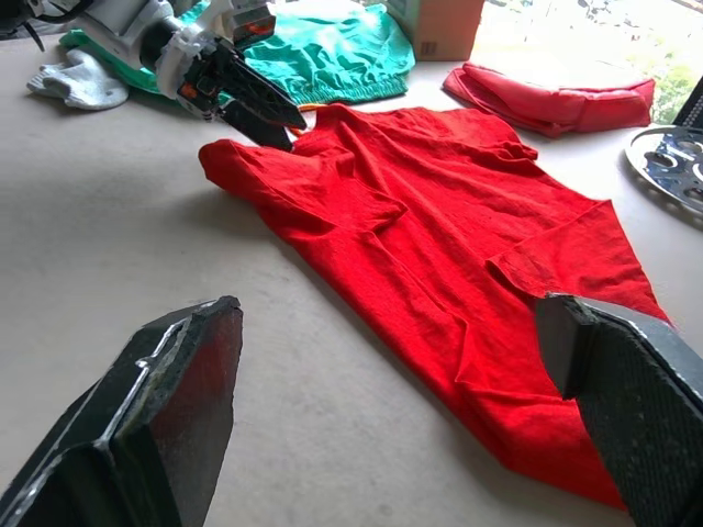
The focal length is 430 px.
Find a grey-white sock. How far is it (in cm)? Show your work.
Location: (80, 85)
Edge pixels: (42, 65), (127, 99)
Apparent span = sqrt((127 - 42)**2 + (99 - 65)**2) = 92 px
Physical span ~ 10.6 cm
Depth = focal length * physical span / apparent span = 430 * 10.6 / 92 = 49.5 cm
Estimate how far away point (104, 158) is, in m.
0.395
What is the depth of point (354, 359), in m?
0.263
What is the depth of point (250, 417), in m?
0.231
